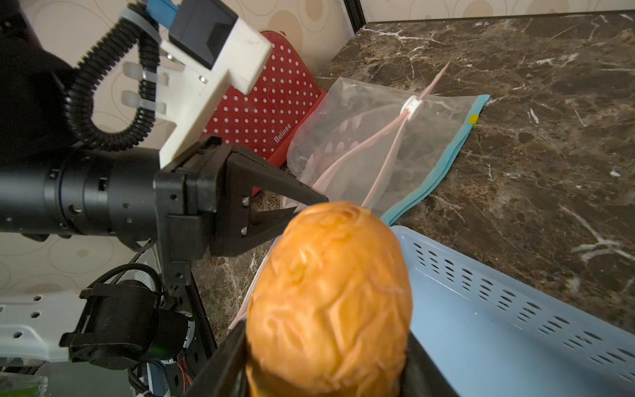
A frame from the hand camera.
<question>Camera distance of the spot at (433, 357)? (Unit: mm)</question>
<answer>234</answer>
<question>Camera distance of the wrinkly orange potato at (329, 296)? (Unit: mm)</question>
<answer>66</answer>
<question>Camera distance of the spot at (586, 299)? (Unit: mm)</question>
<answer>206</answer>
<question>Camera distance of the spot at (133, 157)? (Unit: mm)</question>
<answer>144</answer>
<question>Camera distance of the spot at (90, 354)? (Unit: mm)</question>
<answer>277</answer>
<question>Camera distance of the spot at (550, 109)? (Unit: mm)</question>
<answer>299</answer>
